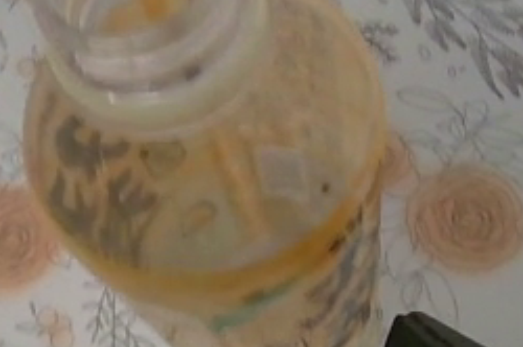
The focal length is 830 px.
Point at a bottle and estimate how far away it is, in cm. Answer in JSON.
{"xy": [201, 164], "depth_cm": 11.7}
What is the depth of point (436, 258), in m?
0.29
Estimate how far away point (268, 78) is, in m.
0.11
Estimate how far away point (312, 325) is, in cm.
16.5
